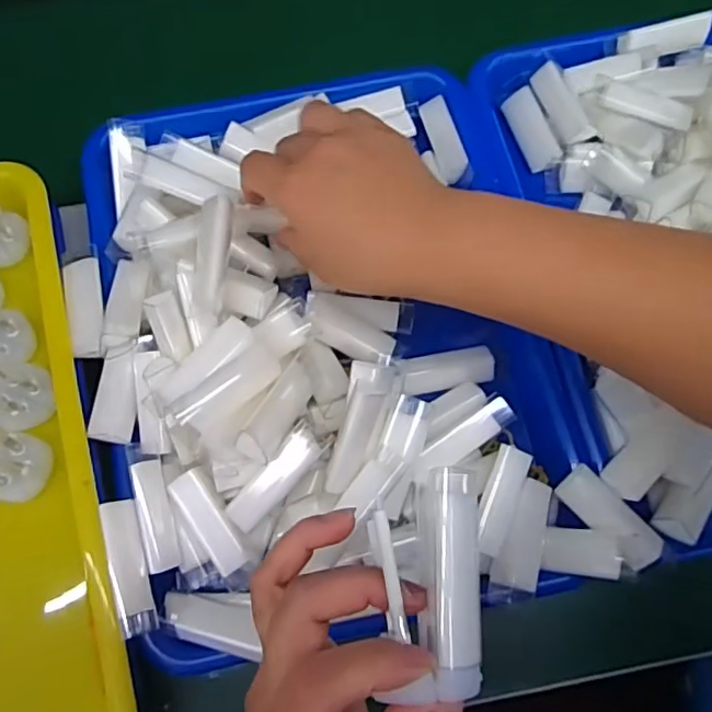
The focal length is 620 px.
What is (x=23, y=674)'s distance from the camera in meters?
0.517

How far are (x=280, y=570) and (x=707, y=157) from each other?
0.353m

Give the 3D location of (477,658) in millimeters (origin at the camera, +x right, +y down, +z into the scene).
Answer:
(40, 101, 203)

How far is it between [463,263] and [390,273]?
0.034 meters

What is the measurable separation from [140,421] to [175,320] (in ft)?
0.203

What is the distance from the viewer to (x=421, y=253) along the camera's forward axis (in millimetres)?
280

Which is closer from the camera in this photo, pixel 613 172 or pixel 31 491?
pixel 31 491

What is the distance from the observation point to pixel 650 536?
1.024 feet

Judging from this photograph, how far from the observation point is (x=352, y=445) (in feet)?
0.986

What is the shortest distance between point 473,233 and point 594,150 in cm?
17.4

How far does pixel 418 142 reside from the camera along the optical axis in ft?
1.338

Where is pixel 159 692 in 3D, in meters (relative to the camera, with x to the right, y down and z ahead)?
(-0.103, 0.177, 0.315)

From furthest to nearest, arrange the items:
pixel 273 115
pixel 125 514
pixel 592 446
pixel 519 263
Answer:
pixel 273 115
pixel 592 446
pixel 125 514
pixel 519 263

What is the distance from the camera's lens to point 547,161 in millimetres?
410

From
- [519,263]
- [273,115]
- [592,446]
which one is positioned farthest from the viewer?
[273,115]

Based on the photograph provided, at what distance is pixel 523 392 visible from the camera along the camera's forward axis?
0.358 metres

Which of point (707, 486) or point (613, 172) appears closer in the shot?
point (707, 486)

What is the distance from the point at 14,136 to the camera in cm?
97.4

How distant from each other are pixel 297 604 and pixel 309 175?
0.623 feet

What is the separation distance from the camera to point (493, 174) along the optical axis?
38.7 cm

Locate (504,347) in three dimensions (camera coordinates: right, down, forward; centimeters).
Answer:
(8.6, -0.5, 36.3)

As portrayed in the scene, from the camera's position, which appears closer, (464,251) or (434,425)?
(464,251)

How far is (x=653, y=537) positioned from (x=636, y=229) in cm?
15.7
